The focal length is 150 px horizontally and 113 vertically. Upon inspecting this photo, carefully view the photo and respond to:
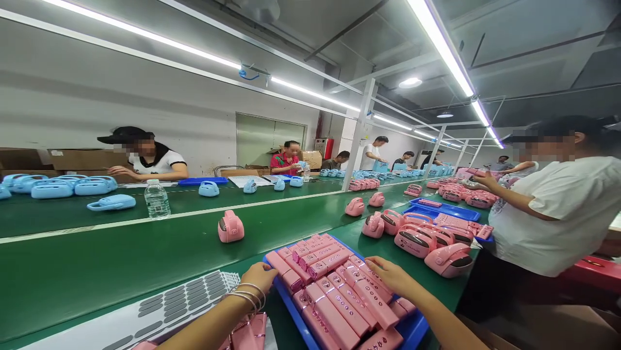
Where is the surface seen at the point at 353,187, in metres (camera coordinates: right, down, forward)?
(0.444, 0.116, 1.369)

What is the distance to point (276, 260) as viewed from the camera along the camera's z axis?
0.389 metres

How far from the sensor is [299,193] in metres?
1.418

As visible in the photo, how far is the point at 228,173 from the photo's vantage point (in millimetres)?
2169

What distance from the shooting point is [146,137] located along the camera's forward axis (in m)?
0.963

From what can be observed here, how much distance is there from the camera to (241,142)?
3.342 meters

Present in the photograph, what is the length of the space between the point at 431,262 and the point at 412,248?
6.8 cm

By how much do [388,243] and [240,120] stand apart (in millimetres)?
3524

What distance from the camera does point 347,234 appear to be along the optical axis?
24.40 inches

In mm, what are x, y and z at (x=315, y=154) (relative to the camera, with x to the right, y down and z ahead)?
(238, -712, 3519)

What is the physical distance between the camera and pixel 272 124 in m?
3.524

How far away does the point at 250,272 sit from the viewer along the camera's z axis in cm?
29.4

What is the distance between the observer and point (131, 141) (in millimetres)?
987

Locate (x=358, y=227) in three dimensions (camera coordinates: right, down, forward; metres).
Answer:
(0.247, 0.303, 0.690)

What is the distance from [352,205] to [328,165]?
1869 mm

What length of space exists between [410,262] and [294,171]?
1772mm
